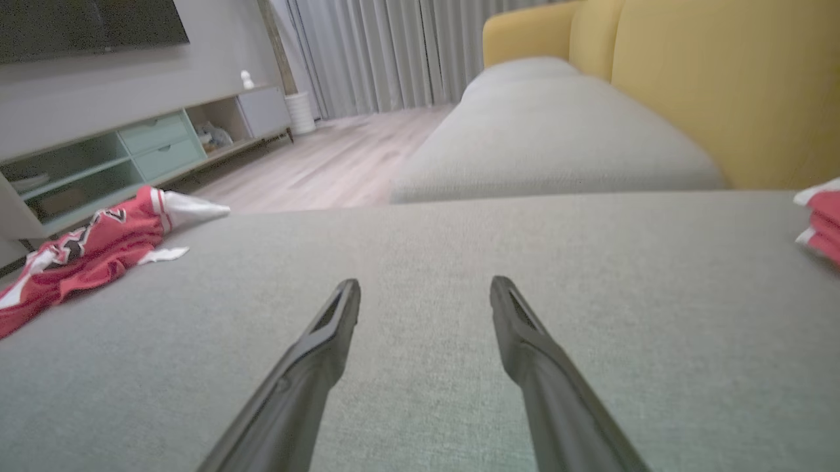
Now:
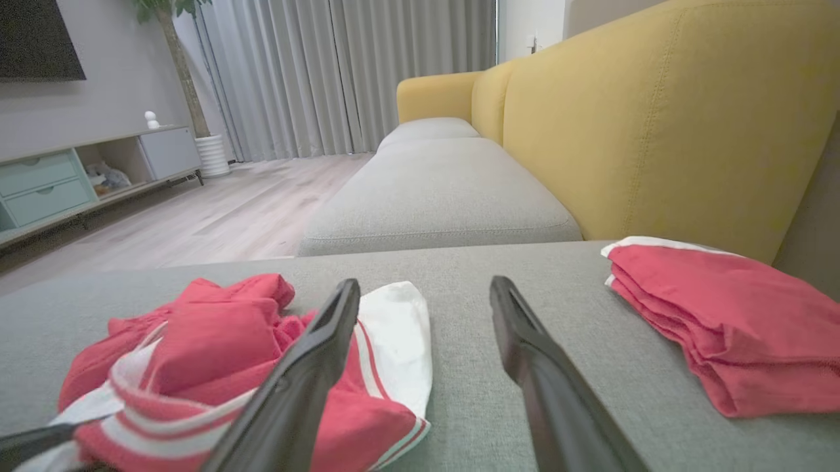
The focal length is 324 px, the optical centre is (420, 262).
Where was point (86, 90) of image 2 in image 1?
[191, 54]
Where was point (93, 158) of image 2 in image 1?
[200, 119]
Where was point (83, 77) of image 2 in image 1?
[187, 41]
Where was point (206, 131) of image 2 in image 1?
[294, 88]
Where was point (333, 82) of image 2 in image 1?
[414, 28]
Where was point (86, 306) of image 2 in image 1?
[205, 244]
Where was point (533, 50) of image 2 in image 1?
out of view
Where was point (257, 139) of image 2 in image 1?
[340, 95]
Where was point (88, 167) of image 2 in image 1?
[197, 127]
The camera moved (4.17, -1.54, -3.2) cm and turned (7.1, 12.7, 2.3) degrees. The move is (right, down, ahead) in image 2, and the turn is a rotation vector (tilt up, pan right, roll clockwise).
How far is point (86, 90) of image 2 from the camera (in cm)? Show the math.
In image 1: (191, 54)
Lens distortion: too large to triangulate
Depth by eye ≈ 211.5 cm
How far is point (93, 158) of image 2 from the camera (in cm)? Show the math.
In image 1: (200, 119)
Lens distortion: too large to triangulate
Depth by eye ≈ 214.4 cm
